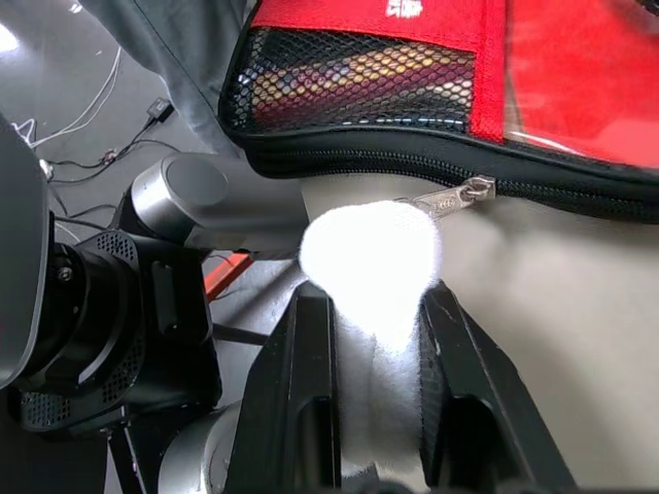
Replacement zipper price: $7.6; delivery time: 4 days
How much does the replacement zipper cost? $7.6
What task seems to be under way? A robot gripper seems to be working the zipper of a red and black case.
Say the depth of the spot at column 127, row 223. about 357 mm
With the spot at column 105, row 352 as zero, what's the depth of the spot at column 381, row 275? about -161 mm
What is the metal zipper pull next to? The metal zipper pull is next to the fuzzy white tip held in the gripper.
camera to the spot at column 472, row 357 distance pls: about 67 mm
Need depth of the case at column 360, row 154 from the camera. about 164 mm
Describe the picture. A black gripper with something soft and white between its jaws reaches toward the zipper of a red and black case with a mesh pocket, on a pale surface with robot parts and cables to the left.
